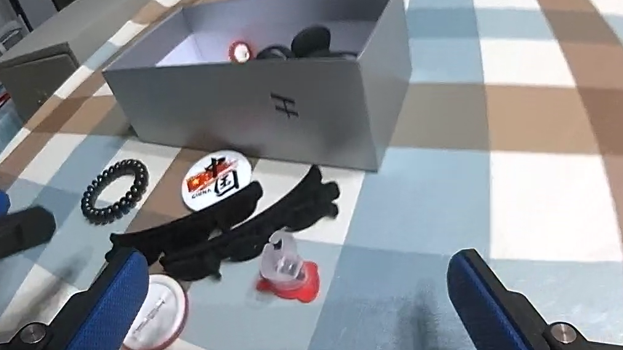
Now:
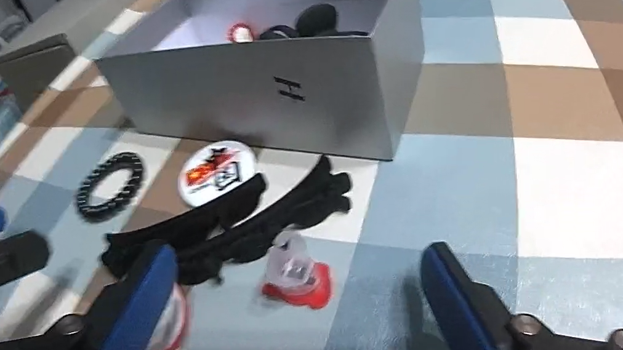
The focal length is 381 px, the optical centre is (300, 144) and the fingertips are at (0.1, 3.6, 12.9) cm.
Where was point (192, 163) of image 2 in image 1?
[193, 171]
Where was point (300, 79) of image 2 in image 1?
[295, 96]
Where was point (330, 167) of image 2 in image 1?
[321, 176]
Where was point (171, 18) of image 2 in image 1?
[174, 34]
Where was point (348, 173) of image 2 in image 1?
[336, 182]
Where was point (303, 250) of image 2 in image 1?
[294, 250]
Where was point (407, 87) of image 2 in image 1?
[393, 105]
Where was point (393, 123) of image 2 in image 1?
[379, 138]
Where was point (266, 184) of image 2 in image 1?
[261, 191]
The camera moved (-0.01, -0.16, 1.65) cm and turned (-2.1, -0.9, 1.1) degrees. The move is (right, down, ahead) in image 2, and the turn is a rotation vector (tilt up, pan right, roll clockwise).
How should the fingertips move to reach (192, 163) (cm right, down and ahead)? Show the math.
In image 1: (193, 171)
Lens distortion: small
With the camera's turn undone = (193, 171) rotated by (2.1, 0.9, -1.1) degrees = (200, 159)
Disparity in x = 200 - 192 = 8 px, too small to triangulate
Estimated depth ≈ 20.0 cm
Right of the camera ≈ -5.9 cm
Down from the camera ≈ 1.1 cm
Offset = (right, down, depth) - fingertips = (-5.9, 1.1, 20.0) - (0.1, 3.6, 12.9) = (-6.0, -2.5, 7.1) cm
Between the fingers? no
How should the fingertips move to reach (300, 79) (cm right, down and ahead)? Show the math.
In image 1: (295, 96)
Lens distortion: small
With the camera's turn undone = (295, 96) rotated by (2.1, 0.9, -1.1) degrees = (300, 82)
Disparity in y = 82 - 79 = 3 px, too small to triangulate
Estimated depth ≈ 15.7 cm
Right of the camera = (x - centre x) * depth / focal length = (300 - 300) * 15.7 / 381 = 0.0 cm
Down from the camera = (y - centre y) * depth / focal length = (79 - 144) * 15.7 / 381 = -2.7 cm
Offset = (right, down, depth) - fingertips = (0.0, -2.7, 15.7) - (0.1, 3.6, 12.9) = (-0.1, -6.3, 2.8) cm
Between the fingers? no
